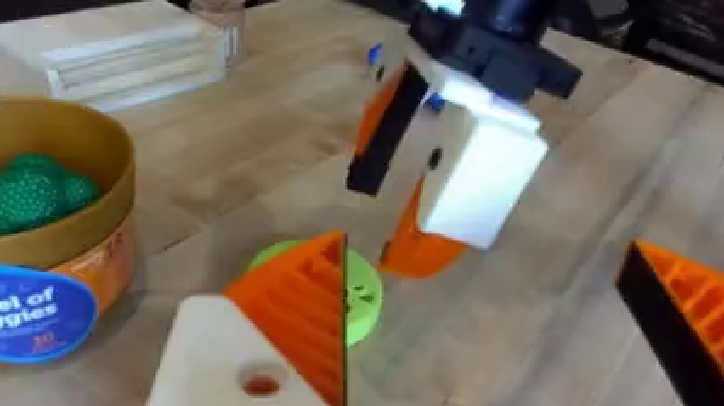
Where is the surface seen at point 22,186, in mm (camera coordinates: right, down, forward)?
(-160, -8, 286)

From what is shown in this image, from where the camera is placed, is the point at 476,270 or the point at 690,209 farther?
the point at 690,209

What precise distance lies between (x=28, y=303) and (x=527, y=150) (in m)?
0.24

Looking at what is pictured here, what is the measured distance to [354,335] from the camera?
0.37 metres

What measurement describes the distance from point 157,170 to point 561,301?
1.074ft

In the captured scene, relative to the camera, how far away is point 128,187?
315 millimetres

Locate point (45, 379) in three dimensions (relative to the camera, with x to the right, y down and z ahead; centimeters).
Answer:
(-17.0, 9.4, 32.1)

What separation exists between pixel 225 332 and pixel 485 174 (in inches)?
7.46

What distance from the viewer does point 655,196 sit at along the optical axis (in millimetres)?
587

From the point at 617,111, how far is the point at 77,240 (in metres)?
0.64

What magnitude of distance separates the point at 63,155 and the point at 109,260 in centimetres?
10.0

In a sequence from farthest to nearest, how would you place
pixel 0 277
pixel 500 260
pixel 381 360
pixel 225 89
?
pixel 225 89 > pixel 500 260 > pixel 381 360 > pixel 0 277

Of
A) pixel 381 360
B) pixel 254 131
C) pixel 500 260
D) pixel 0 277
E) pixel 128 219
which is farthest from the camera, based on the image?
pixel 254 131

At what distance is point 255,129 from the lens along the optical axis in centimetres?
57.8

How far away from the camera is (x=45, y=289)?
0.952ft

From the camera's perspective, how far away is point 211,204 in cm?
47.3

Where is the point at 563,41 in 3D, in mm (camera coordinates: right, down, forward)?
(293, -235, 927)

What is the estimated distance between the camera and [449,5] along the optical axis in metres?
0.27

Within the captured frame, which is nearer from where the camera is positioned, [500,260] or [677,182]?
[500,260]

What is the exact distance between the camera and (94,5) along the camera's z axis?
9.226 ft

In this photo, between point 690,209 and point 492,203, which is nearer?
point 492,203

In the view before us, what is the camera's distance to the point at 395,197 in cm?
51.7

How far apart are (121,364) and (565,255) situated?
1.090 ft
